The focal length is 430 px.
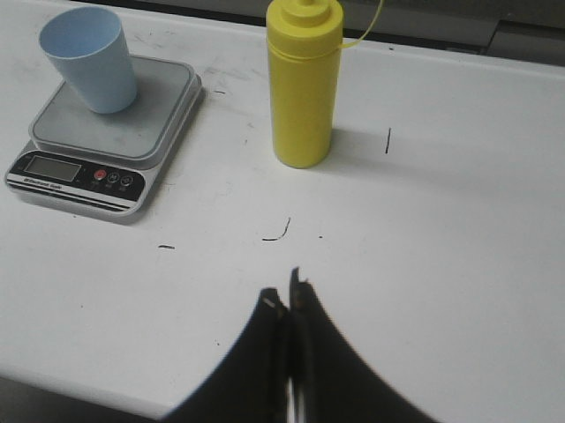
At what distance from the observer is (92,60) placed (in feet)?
1.274

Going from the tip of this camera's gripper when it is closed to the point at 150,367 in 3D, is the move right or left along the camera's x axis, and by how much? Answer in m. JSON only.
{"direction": "left", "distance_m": 0.108}

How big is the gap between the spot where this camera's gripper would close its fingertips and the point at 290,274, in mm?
287

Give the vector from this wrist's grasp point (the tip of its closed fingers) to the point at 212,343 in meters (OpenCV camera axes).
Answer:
(-0.060, 0.088, 0.251)

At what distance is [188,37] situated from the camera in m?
0.589

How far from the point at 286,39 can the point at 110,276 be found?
25.9cm

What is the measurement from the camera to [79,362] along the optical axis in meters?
0.359

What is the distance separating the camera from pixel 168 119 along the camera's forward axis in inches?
17.92

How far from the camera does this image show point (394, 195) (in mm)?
449

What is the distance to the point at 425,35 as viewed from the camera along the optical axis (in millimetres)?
567

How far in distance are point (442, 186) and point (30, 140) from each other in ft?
1.437

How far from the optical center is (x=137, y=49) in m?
0.575

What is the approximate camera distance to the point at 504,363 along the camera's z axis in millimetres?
356

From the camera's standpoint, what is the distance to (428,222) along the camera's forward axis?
43.0 centimetres

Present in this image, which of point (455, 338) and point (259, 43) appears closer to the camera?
point (455, 338)

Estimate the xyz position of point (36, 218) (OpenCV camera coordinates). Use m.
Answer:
(-0.241, 0.017, 0.435)

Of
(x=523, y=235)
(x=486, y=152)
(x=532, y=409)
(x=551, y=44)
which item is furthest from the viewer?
(x=551, y=44)

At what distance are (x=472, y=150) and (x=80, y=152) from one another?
0.414m

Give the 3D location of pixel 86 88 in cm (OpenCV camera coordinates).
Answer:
(-18.5, -10.8, 41.9)

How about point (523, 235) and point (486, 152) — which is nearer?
point (523, 235)

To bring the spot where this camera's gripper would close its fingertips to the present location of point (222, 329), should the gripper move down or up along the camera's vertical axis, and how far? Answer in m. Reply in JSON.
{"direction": "down", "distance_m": 0.078}

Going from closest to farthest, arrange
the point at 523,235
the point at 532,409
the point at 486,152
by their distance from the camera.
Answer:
the point at 532,409
the point at 523,235
the point at 486,152

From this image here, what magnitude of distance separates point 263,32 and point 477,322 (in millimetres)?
444

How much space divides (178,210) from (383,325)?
224 mm

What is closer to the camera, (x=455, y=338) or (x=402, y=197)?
(x=455, y=338)

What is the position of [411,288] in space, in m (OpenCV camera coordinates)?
(0.119, 0.079, 0.393)

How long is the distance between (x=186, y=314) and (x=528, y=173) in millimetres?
376
